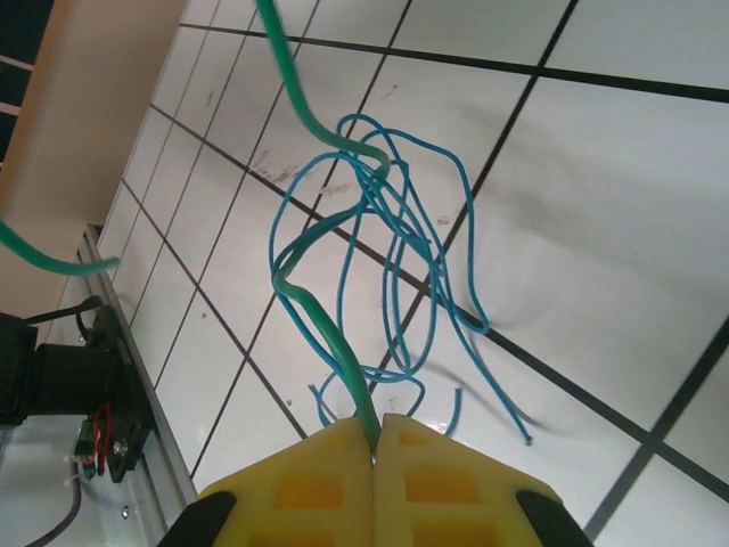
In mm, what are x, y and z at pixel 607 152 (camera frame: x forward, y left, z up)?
(154, -84, 44)

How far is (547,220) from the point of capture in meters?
0.165

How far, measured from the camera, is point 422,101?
0.222m

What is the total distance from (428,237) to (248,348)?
0.481 ft

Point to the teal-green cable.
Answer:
(346, 357)

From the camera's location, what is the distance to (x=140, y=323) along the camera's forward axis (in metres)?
0.424

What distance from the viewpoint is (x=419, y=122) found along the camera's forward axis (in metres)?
0.221

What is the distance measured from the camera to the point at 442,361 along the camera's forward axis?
184 mm

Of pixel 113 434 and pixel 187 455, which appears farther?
pixel 113 434

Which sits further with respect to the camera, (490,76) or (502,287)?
(490,76)

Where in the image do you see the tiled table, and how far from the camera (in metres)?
(615, 205), 0.149 metres

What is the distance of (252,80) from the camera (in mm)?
362

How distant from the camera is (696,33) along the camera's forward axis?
0.467ft

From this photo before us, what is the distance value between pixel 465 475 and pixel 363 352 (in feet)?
0.486

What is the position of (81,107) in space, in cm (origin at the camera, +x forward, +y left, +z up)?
(57.7, 36.6, 22.1)

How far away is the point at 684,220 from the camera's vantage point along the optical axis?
0.135 meters

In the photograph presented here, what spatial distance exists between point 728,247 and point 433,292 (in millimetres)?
100

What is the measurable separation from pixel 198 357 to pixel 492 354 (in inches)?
9.31

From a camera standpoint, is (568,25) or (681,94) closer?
(681,94)
